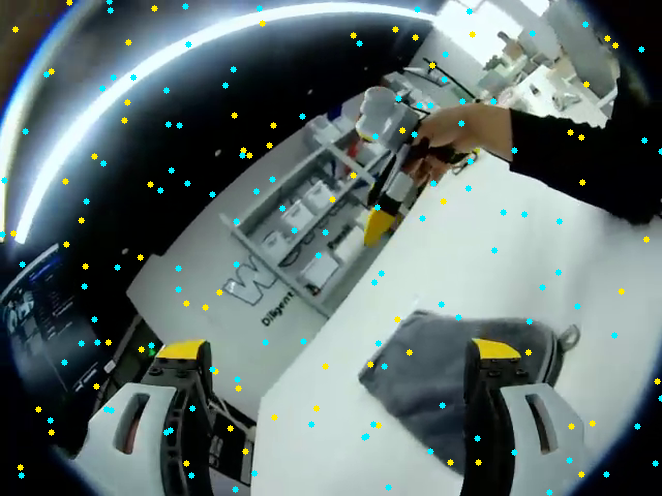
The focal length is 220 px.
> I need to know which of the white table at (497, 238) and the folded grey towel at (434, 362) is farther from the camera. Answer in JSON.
{"result": "white table"}
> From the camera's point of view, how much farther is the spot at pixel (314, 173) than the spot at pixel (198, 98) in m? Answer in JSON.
{"result_m": 1.59}
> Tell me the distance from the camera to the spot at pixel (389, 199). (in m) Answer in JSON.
{"result_m": 0.25}
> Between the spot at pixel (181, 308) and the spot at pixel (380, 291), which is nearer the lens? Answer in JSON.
{"result": "spot at pixel (380, 291)"}
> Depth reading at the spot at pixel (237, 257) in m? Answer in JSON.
{"result_m": 2.64}
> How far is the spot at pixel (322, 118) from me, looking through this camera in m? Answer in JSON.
{"result_m": 2.72}
